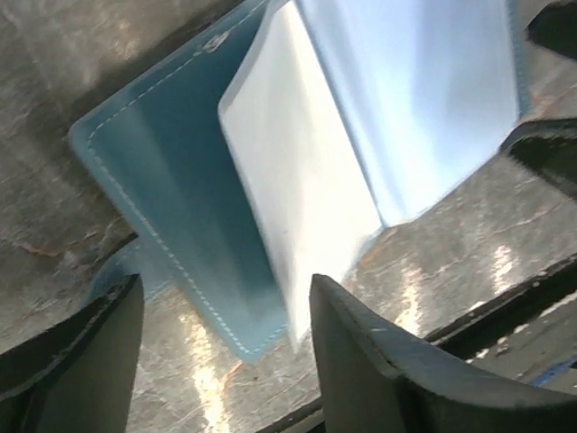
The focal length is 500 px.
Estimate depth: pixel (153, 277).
6.0 inches.
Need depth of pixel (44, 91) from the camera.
4.6 inches.
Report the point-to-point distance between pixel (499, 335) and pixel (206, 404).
7.5 inches.
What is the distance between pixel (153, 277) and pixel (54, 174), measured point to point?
1.8 inches.
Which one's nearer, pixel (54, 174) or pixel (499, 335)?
Pixel (54, 174).
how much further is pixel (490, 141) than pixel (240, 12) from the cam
2.6 inches.
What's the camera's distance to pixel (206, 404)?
7.3 inches.
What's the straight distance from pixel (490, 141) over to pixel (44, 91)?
6.5 inches.
